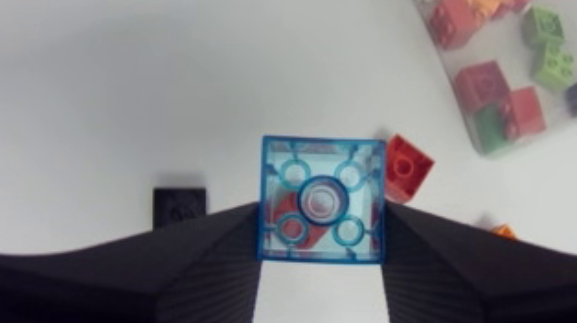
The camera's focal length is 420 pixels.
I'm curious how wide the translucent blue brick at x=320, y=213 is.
About 2.9 centimeters, judging by the image.

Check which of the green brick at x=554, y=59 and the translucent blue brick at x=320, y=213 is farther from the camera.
The green brick, I'd say.

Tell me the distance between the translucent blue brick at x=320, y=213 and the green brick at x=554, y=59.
It's about 15.9 centimeters.

